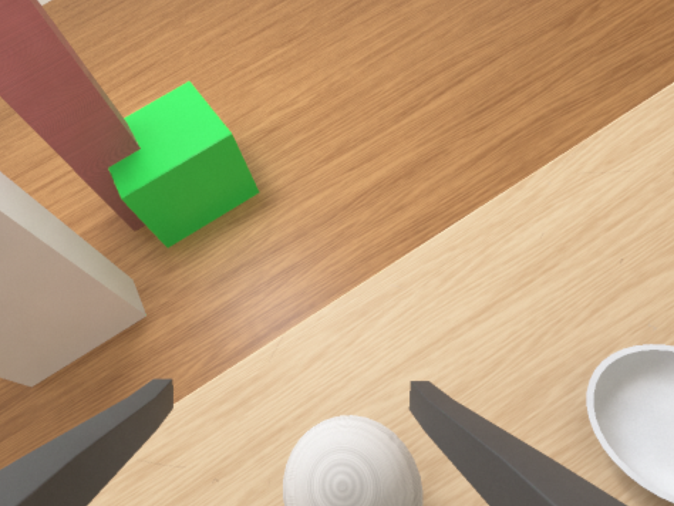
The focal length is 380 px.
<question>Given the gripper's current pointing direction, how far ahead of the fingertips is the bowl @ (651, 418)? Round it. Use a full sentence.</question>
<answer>Counting only the direction the gripper points, the bowl @ (651, 418) is ahead of the jaw tips by 4 centimeters.</answer>
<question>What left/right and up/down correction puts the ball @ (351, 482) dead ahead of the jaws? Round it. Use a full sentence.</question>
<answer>Lining up the fingers on the ball @ (351, 482) means moving them 2 centimeters to the right and 4 centimeters down.</answer>
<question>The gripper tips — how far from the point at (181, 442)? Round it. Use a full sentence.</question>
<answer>The point at (181, 442) lies roughly 14 centimeters from the fingertips.</answer>
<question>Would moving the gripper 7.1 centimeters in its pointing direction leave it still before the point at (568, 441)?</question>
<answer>no</answer>
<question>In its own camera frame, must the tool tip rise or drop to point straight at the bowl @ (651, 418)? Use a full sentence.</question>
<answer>Seen from the hand camera, aiming at the bowl @ (651, 418) calls for a shift down.</answer>
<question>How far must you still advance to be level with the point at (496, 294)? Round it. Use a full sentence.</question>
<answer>The fingertips would draw even with the point at (496, 294) after a forward move of 10 centimeters.</answer>
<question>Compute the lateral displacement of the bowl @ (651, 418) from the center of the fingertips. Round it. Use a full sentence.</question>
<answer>For the fingers to line up with the bowl @ (651, 418), the hand should shift 18 centimeters to the right.</answer>
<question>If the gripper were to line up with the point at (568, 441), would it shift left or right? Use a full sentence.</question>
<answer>Compared with the jaws, the point at (568, 441) is off to the right.</answer>
